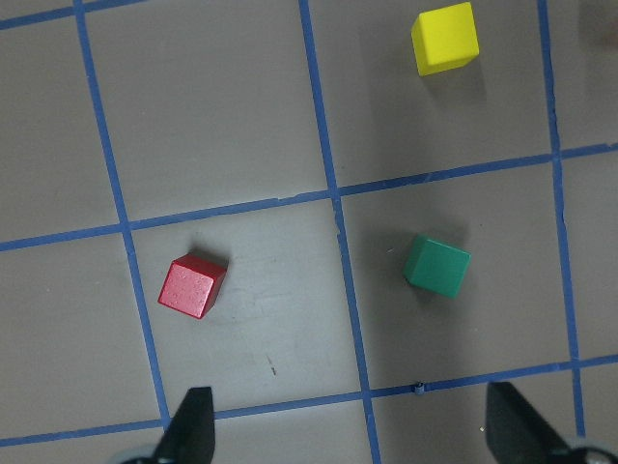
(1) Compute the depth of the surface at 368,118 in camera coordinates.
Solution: Approximately 48.4 centimetres.
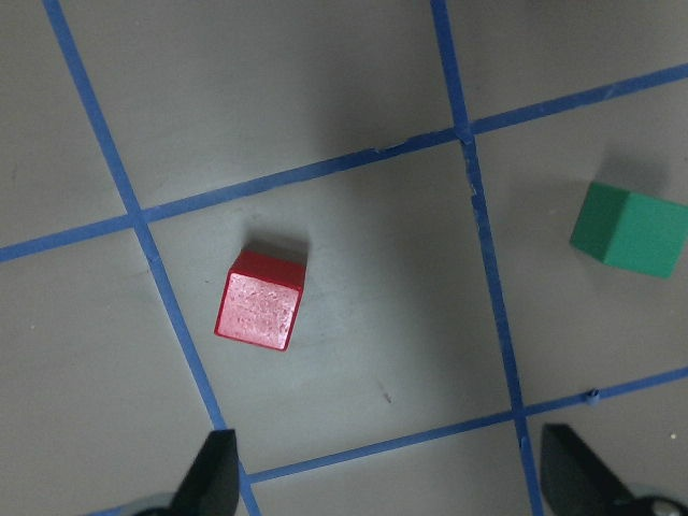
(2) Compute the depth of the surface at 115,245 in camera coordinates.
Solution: Approximately 36.2 centimetres.
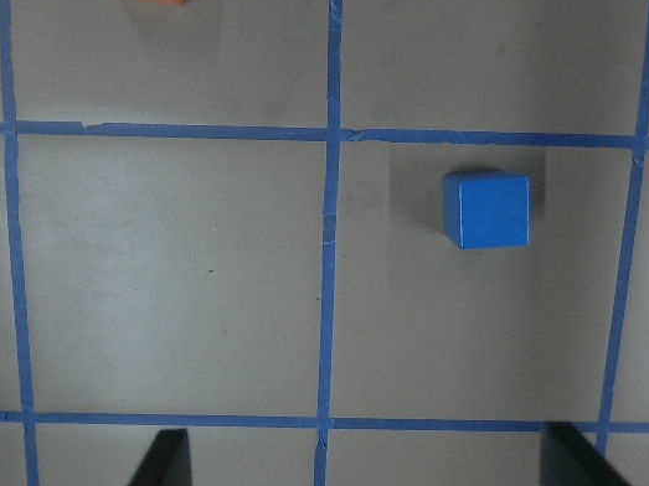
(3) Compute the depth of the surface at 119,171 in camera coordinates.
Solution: Approximately 44.4 centimetres.
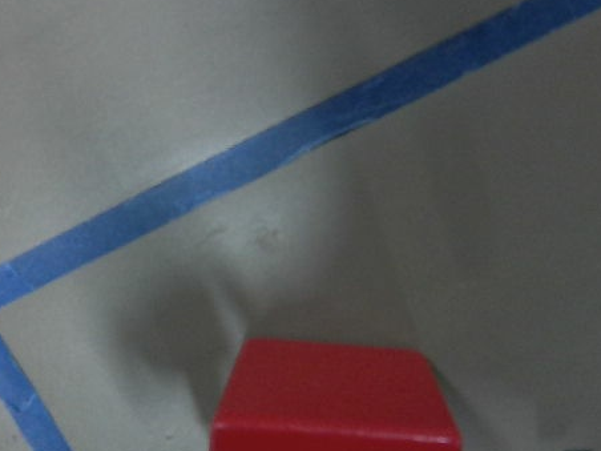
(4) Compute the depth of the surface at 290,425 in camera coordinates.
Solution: Approximately 12.3 centimetres.
